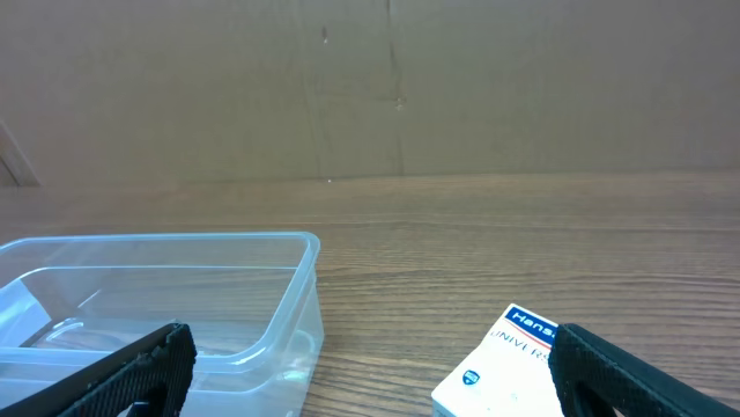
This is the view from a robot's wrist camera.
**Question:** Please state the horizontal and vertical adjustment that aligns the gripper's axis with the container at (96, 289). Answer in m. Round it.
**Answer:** Move 0.28 m left and 0.16 m down.

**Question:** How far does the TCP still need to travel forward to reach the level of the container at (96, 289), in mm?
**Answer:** About 235 mm along the axis.

